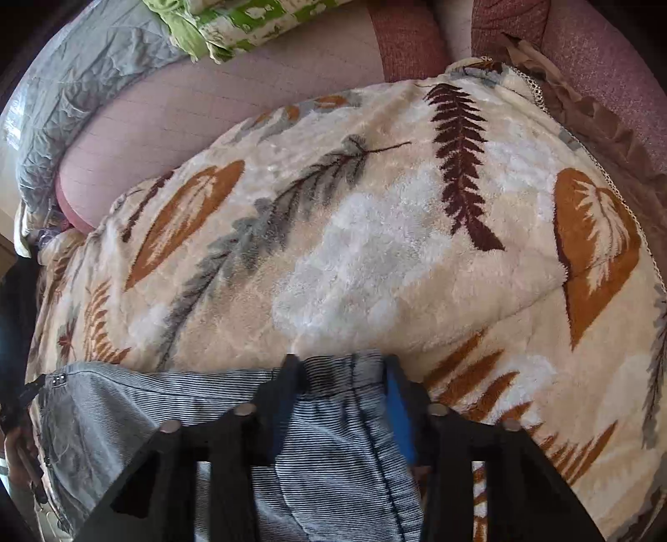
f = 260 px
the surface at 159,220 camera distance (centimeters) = 22.8
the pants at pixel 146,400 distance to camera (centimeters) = 12.6
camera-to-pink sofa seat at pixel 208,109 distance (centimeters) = 23.8
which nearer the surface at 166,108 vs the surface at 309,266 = surface at 309,266
